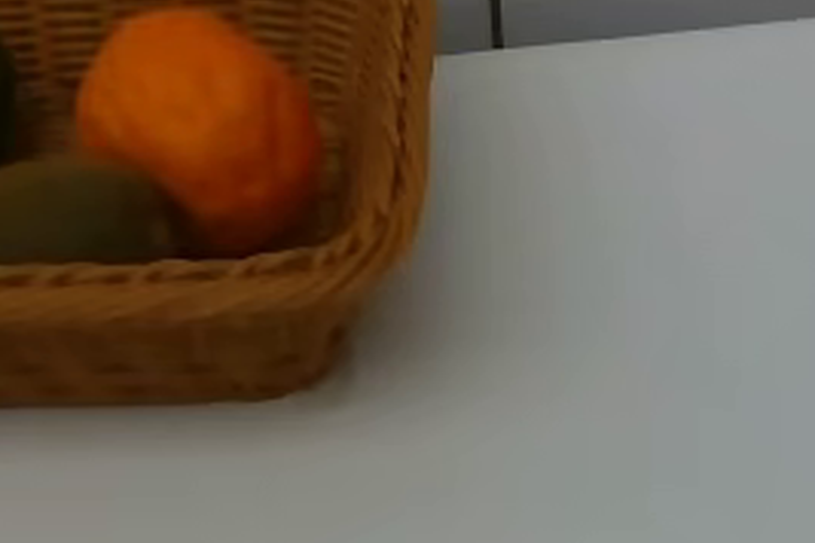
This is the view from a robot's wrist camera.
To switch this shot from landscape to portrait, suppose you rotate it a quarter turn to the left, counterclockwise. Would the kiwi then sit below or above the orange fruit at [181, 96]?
below
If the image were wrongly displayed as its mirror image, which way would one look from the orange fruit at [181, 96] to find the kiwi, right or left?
right
